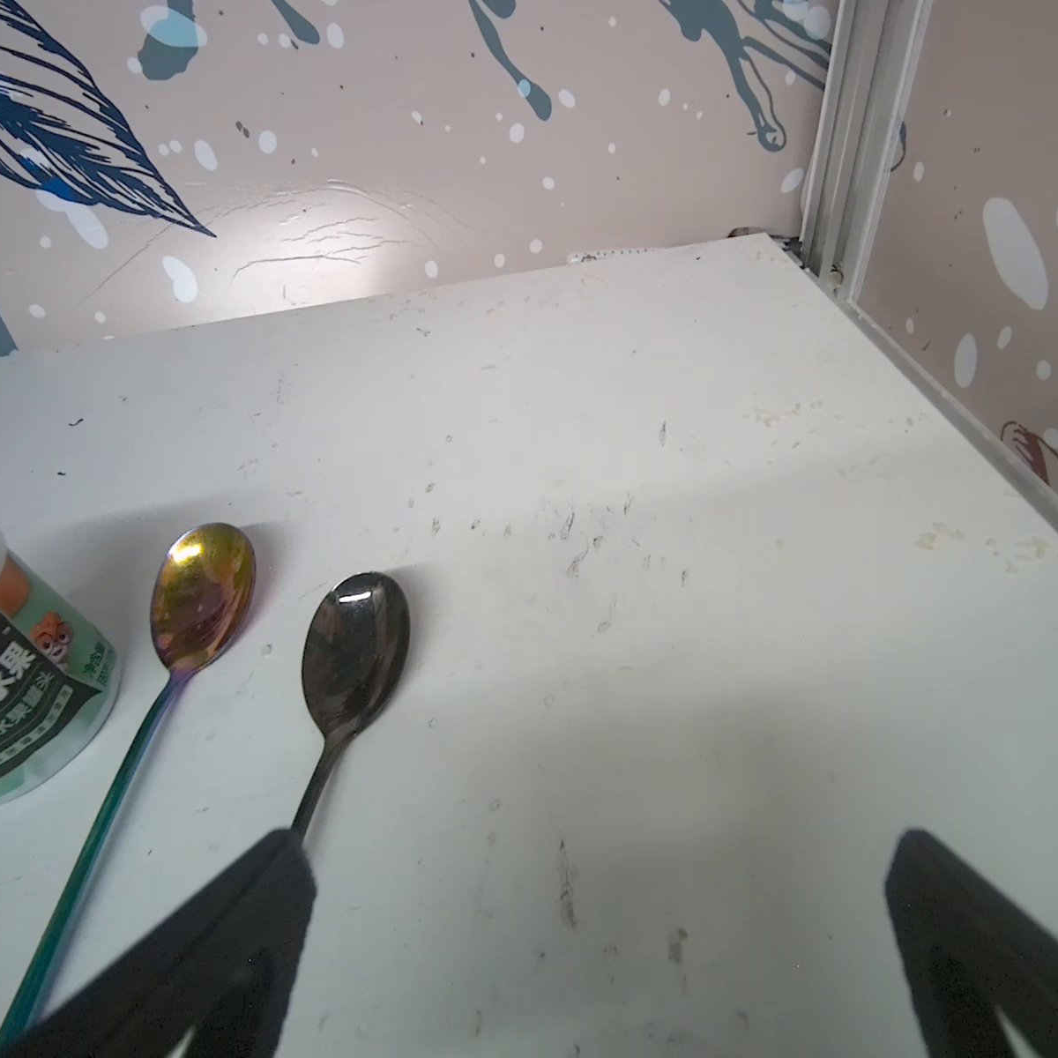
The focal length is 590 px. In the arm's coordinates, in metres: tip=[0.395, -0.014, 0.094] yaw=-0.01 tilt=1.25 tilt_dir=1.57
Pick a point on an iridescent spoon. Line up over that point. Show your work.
Iridescent spoon: pixel (203, 589)
Going straight down, the gripper lands at: (608, 980)
Error right in the picture: about -0.150 m
Error up in the picture: about 0.109 m
Picture right, in the arm's axes = (cos(yaw), sin(yaw)) = (cos(-0.01), sin(-0.01)) = (1.000, -0.010)
Picture up, in the arm's axes = (-sin(yaw), cos(yaw)) = (0.010, 1.000)
Move = error right * picture right + error up * picture up = -0.150 * (1.000, -0.010) + 0.109 * (0.010, 1.000) = (-0.149, 0.111) m
New position = tip + move = (0.395, -0.014) + (-0.149, 0.111) = (0.246, 0.097) m
Distance to move = sqrt((-0.149)^2 + 0.111^2) = 0.186 m
Already lined up (within 0.02 m)? 0.186 >= 0.02, so no
